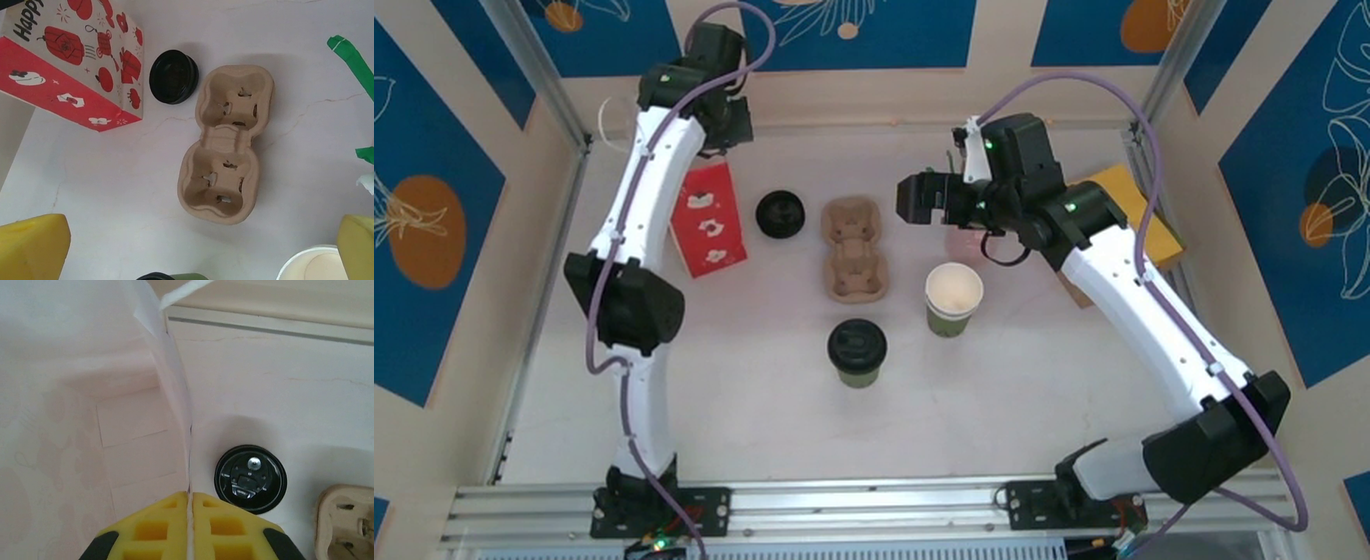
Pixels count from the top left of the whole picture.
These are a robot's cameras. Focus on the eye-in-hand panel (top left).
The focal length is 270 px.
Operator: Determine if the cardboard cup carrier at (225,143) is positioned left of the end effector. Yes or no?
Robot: no
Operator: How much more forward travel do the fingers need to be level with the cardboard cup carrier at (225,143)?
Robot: 24.2 centimeters
